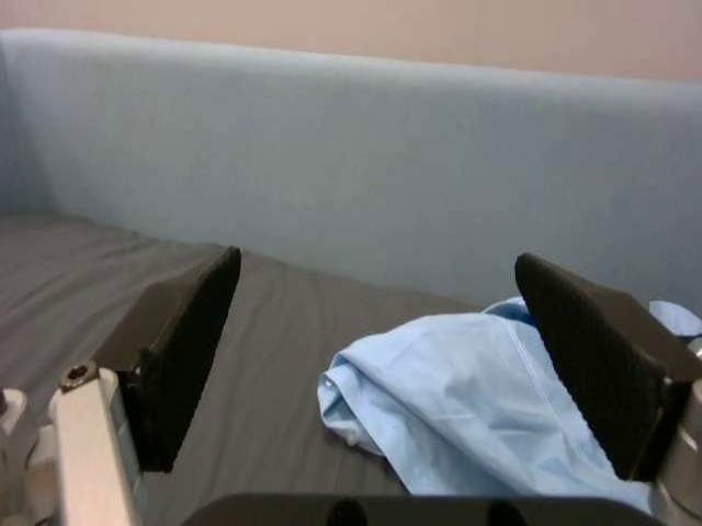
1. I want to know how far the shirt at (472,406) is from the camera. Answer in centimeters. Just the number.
37.2
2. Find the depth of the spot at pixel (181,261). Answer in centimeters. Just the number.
74.5
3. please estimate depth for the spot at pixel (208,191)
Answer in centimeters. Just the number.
88.3
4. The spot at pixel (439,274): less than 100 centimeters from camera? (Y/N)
Y.
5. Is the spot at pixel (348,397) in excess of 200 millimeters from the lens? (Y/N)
Y.
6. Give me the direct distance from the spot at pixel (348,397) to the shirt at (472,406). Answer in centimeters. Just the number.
13.8
